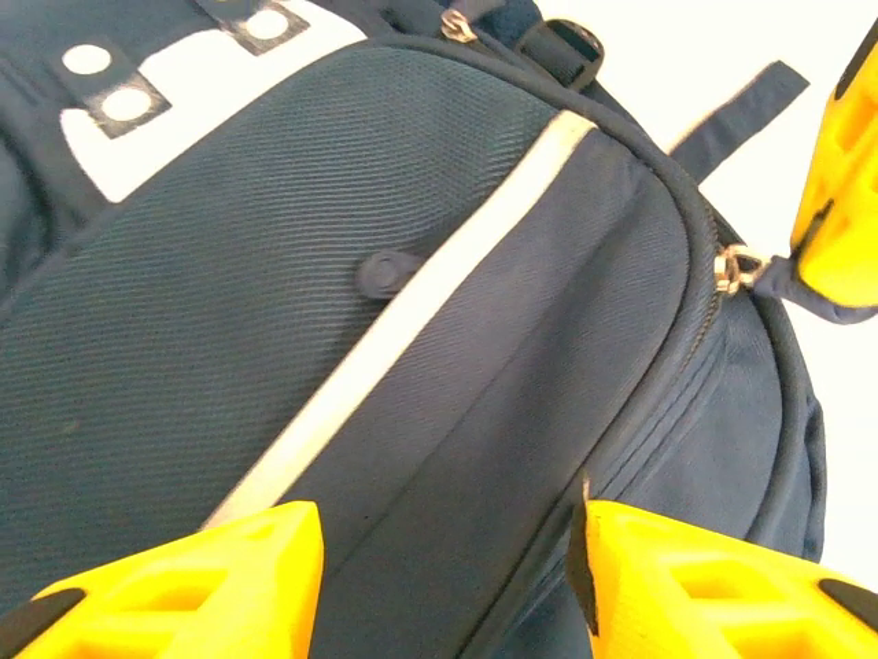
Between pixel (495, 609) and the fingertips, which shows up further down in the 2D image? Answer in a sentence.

Pixel (495, 609) is further down in the 2D image.

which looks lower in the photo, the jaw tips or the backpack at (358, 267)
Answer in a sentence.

The jaw tips are lower in the photo.

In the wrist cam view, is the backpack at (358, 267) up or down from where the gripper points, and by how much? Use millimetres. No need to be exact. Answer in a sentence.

That's 29 mm up, gripper frame.

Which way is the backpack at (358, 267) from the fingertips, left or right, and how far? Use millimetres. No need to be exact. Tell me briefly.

From here, 21 mm to the left.

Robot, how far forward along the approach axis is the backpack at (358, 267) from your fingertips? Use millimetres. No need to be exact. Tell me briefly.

Something like 51 mm.

